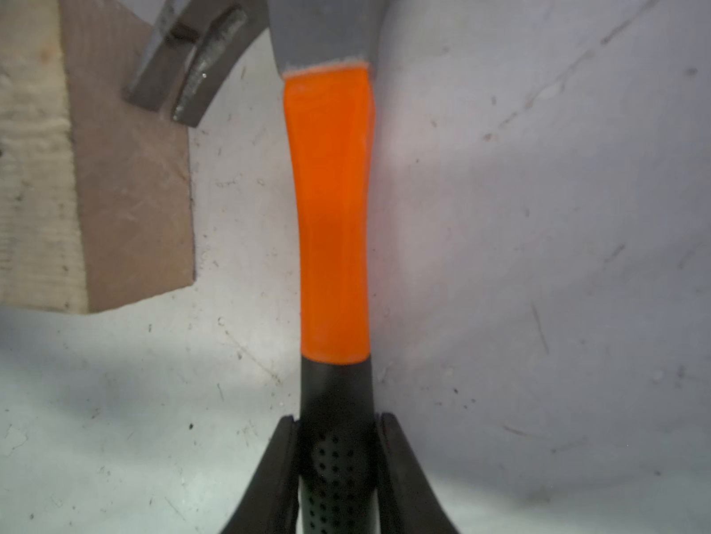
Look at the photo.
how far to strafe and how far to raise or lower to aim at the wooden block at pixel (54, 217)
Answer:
7.4 cm to the left and 6.2 cm up.
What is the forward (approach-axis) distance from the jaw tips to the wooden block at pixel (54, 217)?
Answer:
Around 1.1 cm.
